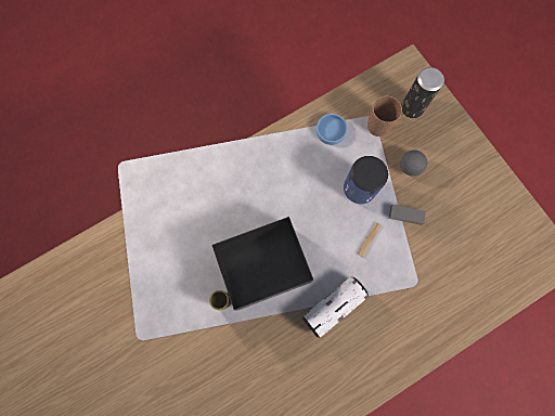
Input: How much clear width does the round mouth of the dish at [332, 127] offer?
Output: 0.063 metres
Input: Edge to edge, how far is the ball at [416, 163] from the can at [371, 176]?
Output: 0.058 metres
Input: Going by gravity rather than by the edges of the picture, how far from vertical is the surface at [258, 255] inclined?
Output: 90°
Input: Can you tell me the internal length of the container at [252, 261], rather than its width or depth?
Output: 0.157 metres
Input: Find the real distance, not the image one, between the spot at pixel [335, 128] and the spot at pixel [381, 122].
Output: 0.115 metres
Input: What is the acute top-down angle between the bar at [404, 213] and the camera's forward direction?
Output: 74°
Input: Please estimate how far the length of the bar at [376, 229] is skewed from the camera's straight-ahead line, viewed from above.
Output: 36°
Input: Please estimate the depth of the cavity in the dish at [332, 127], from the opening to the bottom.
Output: 0.014 metres
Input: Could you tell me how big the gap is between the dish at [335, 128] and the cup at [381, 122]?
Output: 0.047 metres
